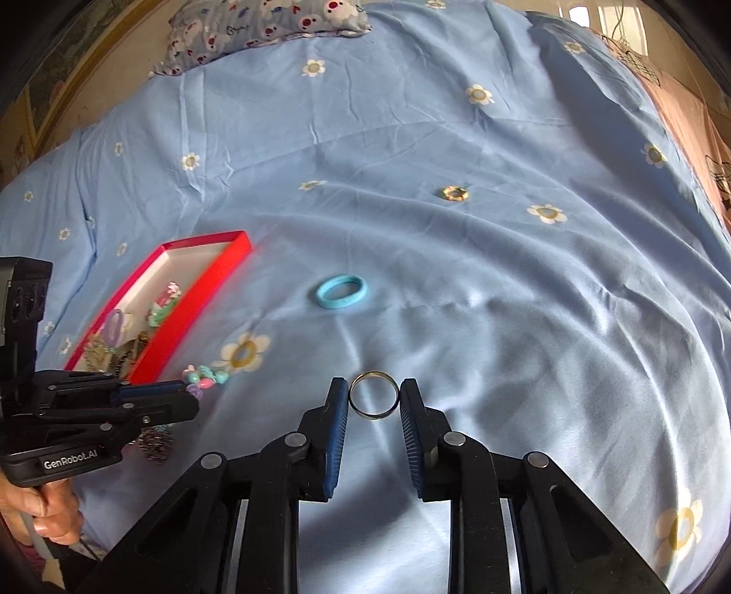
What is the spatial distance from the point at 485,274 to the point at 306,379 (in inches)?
5.76

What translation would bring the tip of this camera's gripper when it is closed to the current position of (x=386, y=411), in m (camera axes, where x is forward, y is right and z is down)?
(0.015, 0.007, 0.016)

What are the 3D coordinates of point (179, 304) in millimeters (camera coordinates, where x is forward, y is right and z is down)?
(225, -185, -9)

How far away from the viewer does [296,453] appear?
7.3cm

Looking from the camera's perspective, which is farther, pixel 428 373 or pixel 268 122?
pixel 268 122

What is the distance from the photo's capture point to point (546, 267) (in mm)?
180

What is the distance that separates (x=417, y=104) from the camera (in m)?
0.39

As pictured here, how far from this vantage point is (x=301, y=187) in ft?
1.33

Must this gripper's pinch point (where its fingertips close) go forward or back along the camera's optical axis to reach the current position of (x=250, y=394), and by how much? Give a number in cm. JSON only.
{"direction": "forward", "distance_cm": 4.0}

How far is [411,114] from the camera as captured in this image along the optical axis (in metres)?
0.39

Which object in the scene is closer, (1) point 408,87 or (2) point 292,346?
(2) point 292,346

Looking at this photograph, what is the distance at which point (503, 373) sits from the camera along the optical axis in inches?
5.61

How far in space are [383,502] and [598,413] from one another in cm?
11.9

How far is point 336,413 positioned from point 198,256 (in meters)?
0.36

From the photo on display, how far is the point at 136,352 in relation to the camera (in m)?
0.20

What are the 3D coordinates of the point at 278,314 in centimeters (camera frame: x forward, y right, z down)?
(22.4, -7.6, 0.1)

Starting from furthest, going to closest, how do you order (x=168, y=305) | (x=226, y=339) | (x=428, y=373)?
(x=168, y=305), (x=226, y=339), (x=428, y=373)

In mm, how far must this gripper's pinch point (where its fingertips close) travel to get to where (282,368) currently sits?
81

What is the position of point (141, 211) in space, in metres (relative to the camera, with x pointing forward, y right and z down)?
(0.500, -0.585, -0.260)

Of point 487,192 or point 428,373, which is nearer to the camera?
point 428,373

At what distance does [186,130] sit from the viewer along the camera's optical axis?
42.7cm

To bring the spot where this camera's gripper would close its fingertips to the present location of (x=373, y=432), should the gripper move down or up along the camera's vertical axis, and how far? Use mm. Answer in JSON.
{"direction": "down", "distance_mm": 25}

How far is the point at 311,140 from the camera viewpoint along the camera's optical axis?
0.44 meters

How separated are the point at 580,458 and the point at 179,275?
45.0 cm

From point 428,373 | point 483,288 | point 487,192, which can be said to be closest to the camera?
point 428,373

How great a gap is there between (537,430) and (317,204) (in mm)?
341

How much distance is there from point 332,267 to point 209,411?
0.16 metres
